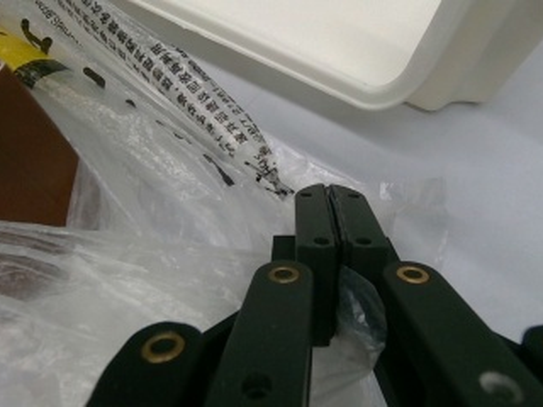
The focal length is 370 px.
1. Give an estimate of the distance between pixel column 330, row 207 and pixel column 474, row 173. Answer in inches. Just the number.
2.5
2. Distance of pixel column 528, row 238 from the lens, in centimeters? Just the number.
11.2
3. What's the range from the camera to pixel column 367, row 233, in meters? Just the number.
0.079
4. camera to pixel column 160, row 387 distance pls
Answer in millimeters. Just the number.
51
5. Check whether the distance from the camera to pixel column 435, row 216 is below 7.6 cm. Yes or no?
no
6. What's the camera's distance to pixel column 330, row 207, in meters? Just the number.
0.092
